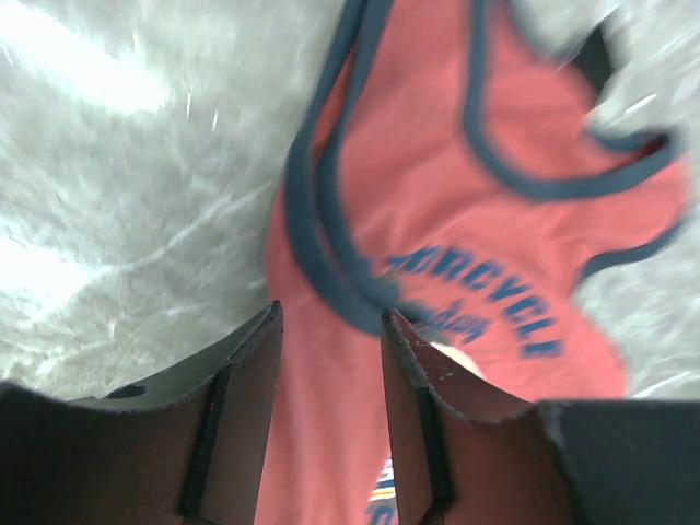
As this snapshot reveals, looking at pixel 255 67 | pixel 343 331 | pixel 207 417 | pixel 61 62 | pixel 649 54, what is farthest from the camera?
pixel 649 54

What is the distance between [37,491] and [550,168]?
0.307m

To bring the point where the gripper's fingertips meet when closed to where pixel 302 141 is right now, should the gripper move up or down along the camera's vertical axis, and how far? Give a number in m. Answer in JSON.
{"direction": "up", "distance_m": 0.080}

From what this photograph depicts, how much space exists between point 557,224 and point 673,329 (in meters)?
0.237

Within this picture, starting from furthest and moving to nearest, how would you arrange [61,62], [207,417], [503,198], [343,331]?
[503,198]
[343,331]
[61,62]
[207,417]

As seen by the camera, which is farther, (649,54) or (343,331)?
(649,54)

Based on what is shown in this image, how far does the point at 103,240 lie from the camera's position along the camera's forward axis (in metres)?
0.197

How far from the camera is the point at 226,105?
0.667ft

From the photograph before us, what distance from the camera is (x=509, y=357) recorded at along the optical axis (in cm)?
33.1

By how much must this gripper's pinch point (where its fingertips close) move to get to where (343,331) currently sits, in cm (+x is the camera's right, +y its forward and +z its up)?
(0.3, 10.2, -2.1)

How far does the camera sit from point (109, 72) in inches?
7.13

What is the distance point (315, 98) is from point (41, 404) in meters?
0.203

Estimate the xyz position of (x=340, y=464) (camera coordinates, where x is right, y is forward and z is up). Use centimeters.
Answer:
(-0.5, 28.9, -13.5)

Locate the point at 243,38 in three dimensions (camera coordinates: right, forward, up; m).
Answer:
(-0.049, 0.198, 0.106)

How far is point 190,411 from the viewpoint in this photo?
0.214ft

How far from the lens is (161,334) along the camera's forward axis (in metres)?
0.220

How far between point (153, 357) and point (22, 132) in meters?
0.117

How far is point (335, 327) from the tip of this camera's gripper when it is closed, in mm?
99

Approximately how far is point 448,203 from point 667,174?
201 mm

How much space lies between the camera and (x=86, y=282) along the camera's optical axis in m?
0.199

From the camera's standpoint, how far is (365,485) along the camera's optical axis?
308 millimetres

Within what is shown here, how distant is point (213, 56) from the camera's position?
0.195 m

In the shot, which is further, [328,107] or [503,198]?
[503,198]

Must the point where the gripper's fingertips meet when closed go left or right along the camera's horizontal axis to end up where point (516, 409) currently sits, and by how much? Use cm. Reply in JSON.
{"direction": "right", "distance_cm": 3.3}

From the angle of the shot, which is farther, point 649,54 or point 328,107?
point 649,54

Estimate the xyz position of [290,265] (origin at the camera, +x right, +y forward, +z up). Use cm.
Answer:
(-3.0, 22.4, 0.0)

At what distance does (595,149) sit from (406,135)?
0.157m
